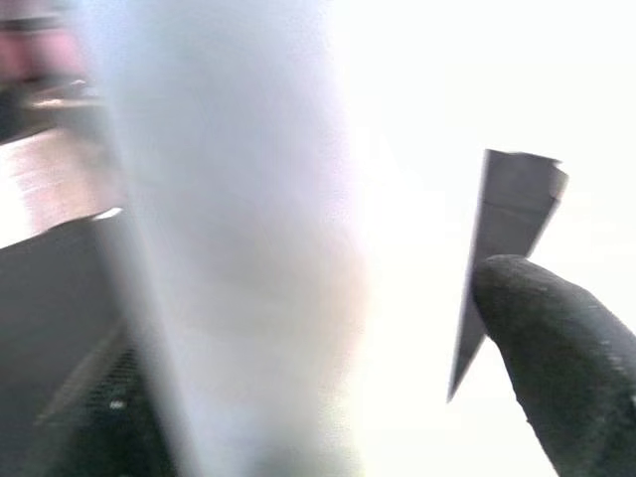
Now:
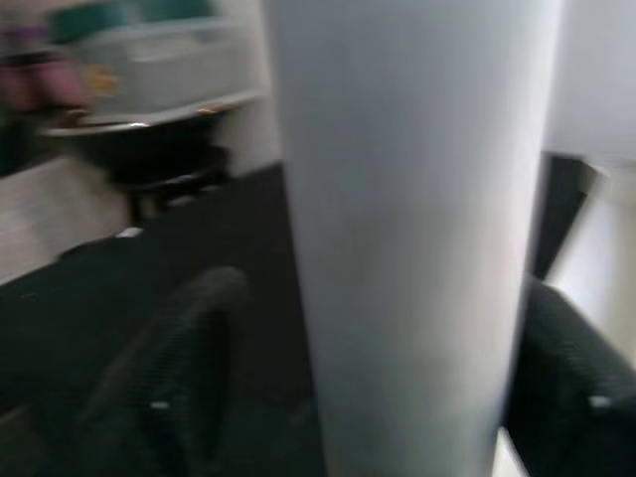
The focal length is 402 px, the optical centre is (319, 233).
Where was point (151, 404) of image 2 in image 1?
on the gripper
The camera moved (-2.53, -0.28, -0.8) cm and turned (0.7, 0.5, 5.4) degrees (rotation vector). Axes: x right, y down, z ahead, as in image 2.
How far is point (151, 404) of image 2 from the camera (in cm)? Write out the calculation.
In image 1: it moves with the camera, so can't triangulate
Depth by eye: about 5.8 cm
